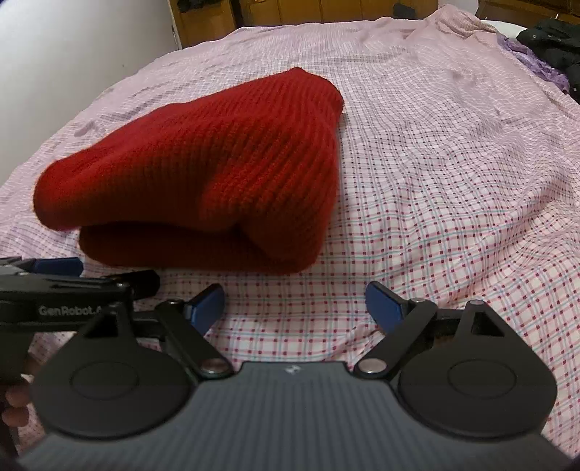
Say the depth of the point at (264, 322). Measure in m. 0.144 metres
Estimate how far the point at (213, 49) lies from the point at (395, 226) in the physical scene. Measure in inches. 46.3 inches
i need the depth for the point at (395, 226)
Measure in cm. 16.3 centimetres
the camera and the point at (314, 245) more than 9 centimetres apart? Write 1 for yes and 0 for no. 1
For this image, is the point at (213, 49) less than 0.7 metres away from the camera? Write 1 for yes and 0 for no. 0
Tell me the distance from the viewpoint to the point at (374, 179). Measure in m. 0.191 metres
